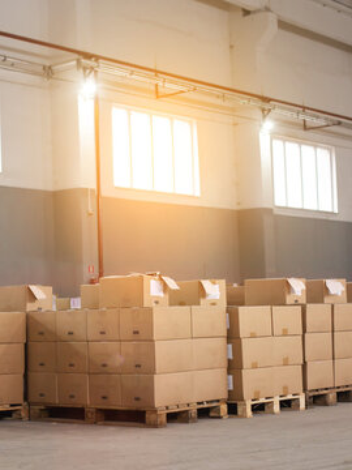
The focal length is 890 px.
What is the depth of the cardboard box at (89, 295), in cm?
1037.5
